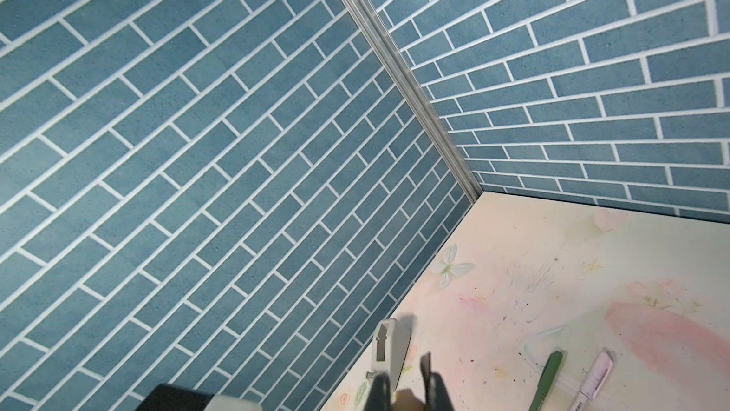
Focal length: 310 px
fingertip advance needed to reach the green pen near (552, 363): 24cm.
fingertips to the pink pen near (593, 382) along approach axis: 20cm.
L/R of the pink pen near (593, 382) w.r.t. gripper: Right.
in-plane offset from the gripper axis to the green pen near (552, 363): 21cm right, 29cm down.
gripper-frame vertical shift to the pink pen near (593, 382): 27cm down.
